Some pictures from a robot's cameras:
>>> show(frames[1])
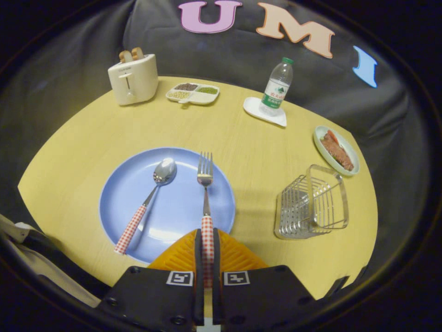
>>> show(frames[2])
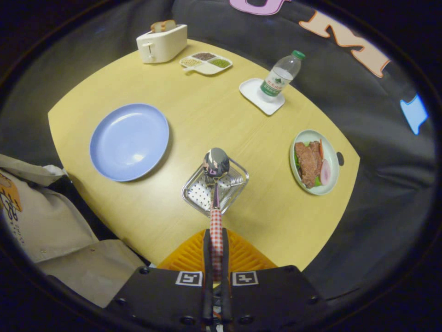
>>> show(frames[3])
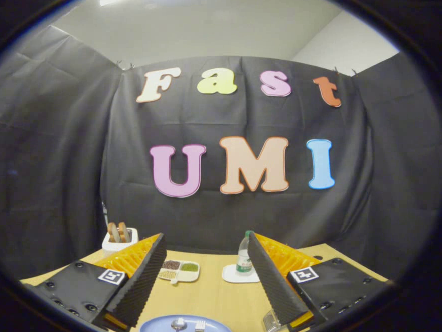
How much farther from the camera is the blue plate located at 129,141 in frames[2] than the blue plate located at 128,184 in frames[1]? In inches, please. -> 3.9in
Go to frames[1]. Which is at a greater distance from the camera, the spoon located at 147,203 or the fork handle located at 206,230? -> The spoon
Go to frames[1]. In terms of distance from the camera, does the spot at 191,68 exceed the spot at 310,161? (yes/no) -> Yes
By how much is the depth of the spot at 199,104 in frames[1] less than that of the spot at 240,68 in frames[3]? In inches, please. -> 17.5in
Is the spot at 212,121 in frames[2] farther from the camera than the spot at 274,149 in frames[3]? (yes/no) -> No
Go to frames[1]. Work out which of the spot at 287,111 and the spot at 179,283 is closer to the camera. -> The spot at 179,283
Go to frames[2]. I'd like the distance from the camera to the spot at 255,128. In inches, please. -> Approx. 15.4in
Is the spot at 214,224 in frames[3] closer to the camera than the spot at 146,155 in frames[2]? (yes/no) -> No
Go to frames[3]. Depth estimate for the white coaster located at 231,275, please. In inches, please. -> Approx. 18.5in
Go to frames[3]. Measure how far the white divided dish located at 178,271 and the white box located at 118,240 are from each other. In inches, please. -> Approx. 10.0in
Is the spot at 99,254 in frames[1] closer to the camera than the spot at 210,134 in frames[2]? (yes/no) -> Yes
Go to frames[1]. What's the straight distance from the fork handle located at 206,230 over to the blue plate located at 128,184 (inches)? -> Approx. 6.8in
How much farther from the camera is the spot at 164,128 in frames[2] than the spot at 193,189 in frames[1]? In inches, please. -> 3.2in
